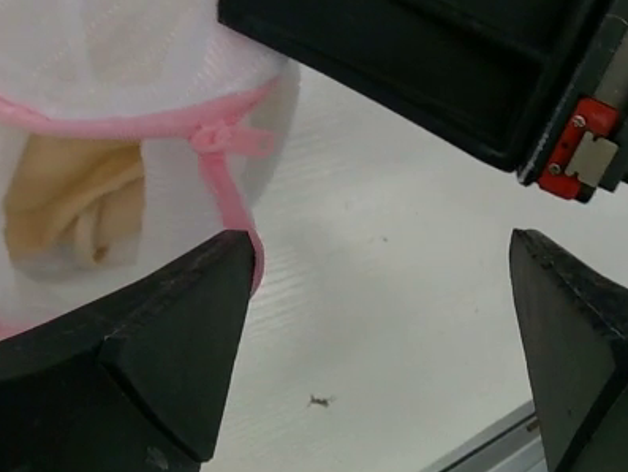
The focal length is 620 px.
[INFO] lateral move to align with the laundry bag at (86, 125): Left: 74 mm
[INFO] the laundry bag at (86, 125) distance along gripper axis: 26 mm
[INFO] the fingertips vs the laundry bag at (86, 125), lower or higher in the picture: Lower
